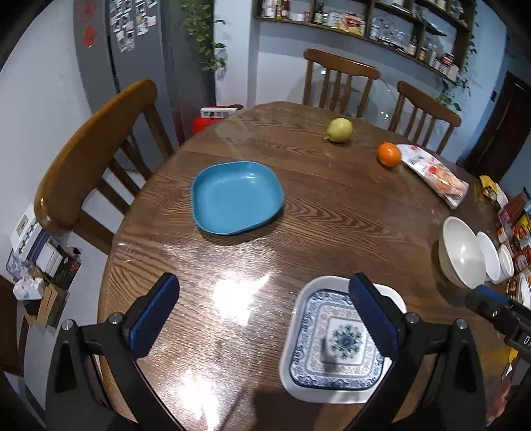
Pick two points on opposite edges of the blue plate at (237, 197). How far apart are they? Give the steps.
True size ≈ 13.5 cm
Opposite edges: (191, 205), (282, 189)
Size in the image = √((282 - 191)² + (205 - 189)²) = 92 px
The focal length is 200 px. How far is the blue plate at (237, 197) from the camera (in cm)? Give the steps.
Depth = focal length · true size / size in the image = 200 · 13.5 / 92 = 29.3 cm
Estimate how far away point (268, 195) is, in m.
0.312
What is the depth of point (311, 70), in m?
0.908
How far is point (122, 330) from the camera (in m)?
0.057
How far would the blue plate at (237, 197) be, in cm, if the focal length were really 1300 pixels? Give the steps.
Depth = focal length · true size / size in the image = 1300 · 13.5 / 92 = 190.8 cm
